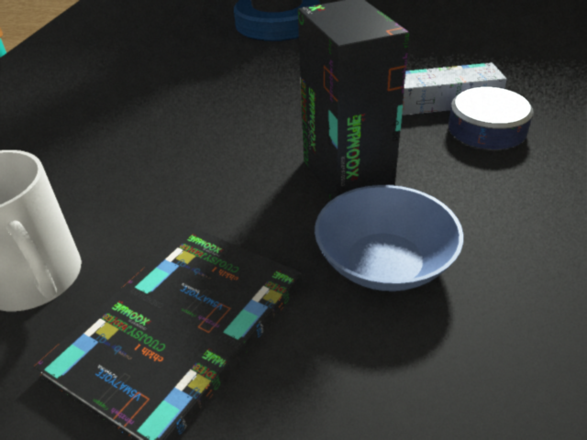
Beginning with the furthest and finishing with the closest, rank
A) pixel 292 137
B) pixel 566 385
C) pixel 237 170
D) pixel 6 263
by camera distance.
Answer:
pixel 292 137 → pixel 237 170 → pixel 6 263 → pixel 566 385

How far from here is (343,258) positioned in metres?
0.47

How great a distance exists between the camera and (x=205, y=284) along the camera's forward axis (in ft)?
1.46

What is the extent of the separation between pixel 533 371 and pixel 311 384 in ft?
0.51

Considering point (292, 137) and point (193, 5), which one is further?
point (193, 5)

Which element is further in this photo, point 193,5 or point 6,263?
point 193,5

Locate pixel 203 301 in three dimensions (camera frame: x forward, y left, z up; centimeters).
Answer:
(43.2, 7.1, -6.4)

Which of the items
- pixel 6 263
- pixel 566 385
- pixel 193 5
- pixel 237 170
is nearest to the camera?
pixel 566 385

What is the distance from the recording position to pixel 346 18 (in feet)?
1.53

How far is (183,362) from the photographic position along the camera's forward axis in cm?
39.0

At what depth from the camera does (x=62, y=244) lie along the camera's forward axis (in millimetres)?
452

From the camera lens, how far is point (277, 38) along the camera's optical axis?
32.76 inches

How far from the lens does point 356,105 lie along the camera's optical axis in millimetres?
464

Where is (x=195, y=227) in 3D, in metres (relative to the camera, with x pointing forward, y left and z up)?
(0.519, 0.092, -0.007)

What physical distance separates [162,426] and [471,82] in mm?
501

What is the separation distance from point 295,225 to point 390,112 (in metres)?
0.13

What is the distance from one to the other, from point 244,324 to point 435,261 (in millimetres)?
165

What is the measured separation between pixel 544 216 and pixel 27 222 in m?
0.44

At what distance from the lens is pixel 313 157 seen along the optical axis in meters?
0.56

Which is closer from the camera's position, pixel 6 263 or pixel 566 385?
pixel 566 385

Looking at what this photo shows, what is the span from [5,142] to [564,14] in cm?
82.9

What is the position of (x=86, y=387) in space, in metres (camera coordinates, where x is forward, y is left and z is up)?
(0.378, 0.142, -0.115)

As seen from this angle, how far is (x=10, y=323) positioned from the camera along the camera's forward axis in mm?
441
